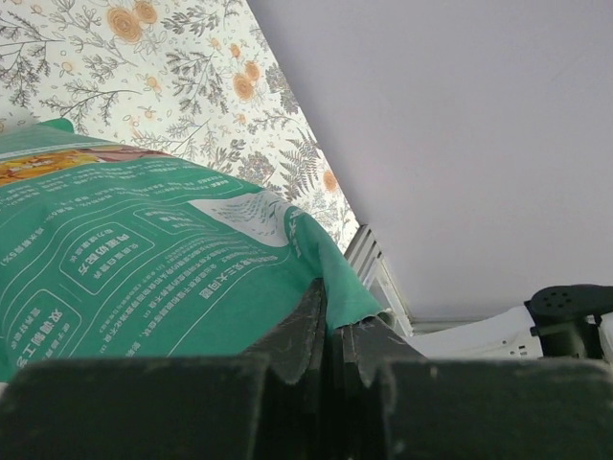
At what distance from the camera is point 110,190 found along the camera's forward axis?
8.83 inches

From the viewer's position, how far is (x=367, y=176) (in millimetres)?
798

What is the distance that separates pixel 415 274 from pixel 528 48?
1.648 feet

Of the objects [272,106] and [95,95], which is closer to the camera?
[95,95]

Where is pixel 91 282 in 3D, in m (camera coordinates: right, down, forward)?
(-0.087, 0.021, 0.175)

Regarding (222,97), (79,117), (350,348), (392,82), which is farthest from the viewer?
(392,82)

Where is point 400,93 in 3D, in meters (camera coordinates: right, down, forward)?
(0.158, -0.227, 0.674)

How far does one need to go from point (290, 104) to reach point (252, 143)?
0.452 feet

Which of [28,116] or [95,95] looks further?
[95,95]

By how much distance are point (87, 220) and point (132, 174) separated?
0.049 metres

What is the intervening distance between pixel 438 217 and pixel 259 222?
66.3cm

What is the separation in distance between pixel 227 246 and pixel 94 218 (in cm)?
7.3

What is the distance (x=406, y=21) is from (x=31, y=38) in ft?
1.546

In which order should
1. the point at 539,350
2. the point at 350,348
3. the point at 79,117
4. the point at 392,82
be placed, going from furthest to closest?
1. the point at 392,82
2. the point at 539,350
3. the point at 79,117
4. the point at 350,348

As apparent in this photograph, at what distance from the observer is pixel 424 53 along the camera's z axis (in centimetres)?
62.0

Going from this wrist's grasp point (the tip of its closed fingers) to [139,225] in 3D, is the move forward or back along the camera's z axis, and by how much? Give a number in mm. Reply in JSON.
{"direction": "forward", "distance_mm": 45}

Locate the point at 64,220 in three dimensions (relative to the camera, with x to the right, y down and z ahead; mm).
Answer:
(-113, -4, 203)

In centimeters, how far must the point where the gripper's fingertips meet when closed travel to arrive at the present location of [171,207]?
10.2

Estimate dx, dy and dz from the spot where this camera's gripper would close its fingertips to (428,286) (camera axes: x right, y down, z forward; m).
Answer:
(0.265, 0.106, 0.758)

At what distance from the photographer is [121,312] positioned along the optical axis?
16.3 cm

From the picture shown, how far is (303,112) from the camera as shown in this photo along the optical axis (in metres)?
0.773

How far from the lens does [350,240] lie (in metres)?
0.812

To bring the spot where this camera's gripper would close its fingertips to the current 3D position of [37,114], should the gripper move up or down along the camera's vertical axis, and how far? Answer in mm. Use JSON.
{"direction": "up", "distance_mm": 129}

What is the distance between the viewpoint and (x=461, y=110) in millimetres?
646

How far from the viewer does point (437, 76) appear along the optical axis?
24.90 inches

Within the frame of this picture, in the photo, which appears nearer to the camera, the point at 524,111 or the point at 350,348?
the point at 350,348

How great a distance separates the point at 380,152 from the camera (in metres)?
0.755
